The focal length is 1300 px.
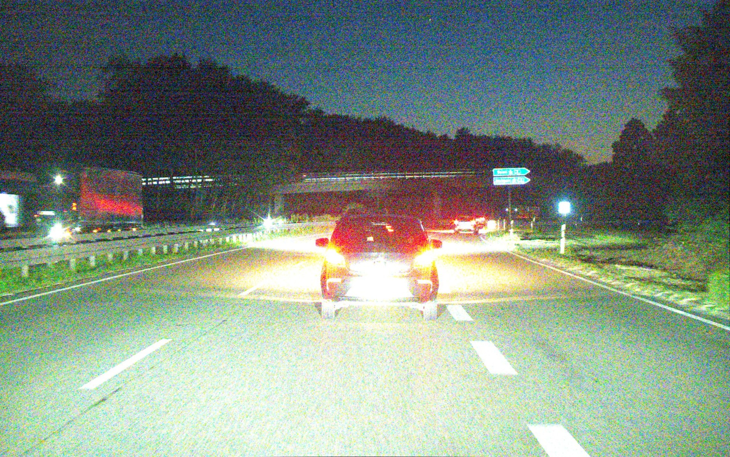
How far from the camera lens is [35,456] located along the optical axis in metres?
8.03

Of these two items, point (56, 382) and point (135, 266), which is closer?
point (56, 382)

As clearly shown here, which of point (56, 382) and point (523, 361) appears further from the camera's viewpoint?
point (523, 361)

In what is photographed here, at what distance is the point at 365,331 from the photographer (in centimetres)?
1660

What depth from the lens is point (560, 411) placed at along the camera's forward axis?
33.4ft

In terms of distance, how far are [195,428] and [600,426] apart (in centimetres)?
290

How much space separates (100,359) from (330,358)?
2.33 meters

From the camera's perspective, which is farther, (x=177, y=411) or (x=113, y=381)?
(x=113, y=381)

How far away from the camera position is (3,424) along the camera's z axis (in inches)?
365

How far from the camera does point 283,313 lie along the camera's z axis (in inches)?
765

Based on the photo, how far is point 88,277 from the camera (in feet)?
91.0

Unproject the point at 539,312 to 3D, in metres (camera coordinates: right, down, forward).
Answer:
(2.71, 1.34, 19.98)

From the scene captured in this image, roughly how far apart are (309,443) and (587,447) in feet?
6.00

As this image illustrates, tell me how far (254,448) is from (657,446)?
2655 millimetres

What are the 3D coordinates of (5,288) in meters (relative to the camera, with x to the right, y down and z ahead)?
(-6.16, 1.11, 22.45)

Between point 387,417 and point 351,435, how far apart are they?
0.77m

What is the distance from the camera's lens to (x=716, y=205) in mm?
30887

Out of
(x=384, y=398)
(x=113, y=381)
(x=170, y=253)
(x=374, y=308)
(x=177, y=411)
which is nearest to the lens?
(x=177, y=411)

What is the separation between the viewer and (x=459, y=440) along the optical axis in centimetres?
883

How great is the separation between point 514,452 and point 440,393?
2.74 metres

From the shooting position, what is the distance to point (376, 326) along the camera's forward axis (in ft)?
56.6

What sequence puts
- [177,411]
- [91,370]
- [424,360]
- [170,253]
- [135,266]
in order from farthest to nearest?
[170,253], [135,266], [424,360], [91,370], [177,411]

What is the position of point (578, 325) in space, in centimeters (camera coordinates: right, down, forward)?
(293, 137, 1770)
